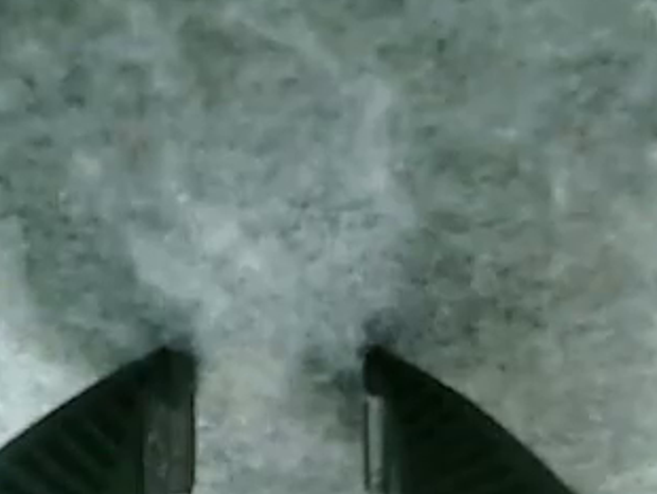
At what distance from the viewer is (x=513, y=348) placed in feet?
0.48

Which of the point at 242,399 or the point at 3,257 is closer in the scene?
the point at 3,257

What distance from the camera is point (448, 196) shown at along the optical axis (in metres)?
0.13

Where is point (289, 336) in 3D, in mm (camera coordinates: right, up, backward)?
(-6, -13, -140)

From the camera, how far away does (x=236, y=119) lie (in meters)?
0.12

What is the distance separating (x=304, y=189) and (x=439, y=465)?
38mm

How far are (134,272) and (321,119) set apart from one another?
0.03m

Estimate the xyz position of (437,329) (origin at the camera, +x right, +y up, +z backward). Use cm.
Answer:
(1.6, -1.2, -14.2)

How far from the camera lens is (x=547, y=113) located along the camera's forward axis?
0.393ft

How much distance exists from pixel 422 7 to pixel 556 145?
27mm

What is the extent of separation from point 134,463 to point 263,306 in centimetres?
3.2

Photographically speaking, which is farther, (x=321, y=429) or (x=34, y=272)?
(x=321, y=429)

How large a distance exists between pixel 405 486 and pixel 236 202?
0.04m

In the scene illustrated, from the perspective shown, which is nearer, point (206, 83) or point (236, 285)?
point (206, 83)

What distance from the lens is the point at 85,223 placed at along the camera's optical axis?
0.12 metres

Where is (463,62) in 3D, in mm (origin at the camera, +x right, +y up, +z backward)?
(16, 22, -114)

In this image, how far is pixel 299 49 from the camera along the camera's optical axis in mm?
110

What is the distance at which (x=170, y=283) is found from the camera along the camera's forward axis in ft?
0.43

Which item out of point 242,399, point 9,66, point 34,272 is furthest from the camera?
point 242,399

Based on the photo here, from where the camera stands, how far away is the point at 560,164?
4.92 inches

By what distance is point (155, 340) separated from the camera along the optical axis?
0.450 feet

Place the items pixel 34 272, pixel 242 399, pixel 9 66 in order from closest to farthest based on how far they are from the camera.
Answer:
pixel 9 66
pixel 34 272
pixel 242 399

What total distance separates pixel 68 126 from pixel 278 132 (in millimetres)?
25
